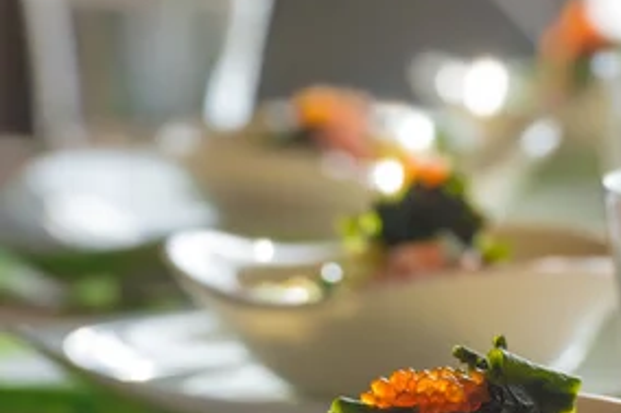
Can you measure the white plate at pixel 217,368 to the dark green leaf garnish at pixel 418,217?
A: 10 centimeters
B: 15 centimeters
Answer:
A
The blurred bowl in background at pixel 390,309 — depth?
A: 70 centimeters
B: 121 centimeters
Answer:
B
